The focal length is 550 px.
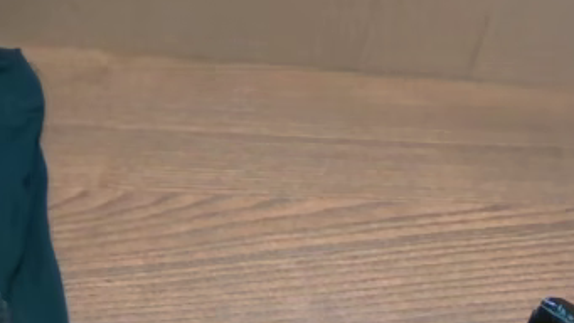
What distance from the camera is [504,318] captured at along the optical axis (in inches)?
13.84

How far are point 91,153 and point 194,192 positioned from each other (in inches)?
3.59

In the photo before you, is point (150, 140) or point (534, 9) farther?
point (534, 9)

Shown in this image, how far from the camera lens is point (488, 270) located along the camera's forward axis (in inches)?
15.26

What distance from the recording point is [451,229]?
0.420 metres

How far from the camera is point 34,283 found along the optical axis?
303 millimetres

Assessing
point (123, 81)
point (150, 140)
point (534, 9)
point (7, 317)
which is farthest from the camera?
point (534, 9)

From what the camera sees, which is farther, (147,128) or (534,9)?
(534,9)

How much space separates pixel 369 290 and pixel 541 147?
0.306 meters

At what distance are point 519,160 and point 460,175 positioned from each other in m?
0.082

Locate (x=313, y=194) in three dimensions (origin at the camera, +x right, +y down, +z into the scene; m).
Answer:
(0.020, 0.025, 0.428)

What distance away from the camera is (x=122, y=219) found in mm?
368

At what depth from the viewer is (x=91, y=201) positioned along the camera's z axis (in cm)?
37.7

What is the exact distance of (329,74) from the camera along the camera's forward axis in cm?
62.6

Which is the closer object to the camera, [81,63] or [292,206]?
[292,206]

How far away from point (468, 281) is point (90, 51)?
436 millimetres

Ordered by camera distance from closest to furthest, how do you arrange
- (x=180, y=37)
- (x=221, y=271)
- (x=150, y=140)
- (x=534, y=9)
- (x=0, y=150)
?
(x=221, y=271)
(x=0, y=150)
(x=150, y=140)
(x=180, y=37)
(x=534, y=9)

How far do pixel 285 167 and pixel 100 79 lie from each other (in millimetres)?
214

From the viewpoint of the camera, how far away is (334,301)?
13.37 inches

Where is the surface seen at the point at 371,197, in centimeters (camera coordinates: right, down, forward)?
(6.6, 2.8, 43.6)

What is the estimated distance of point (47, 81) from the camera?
508 mm

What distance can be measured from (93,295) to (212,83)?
0.296m

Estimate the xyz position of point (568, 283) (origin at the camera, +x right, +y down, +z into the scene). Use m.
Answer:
(0.195, 0.084, 0.390)
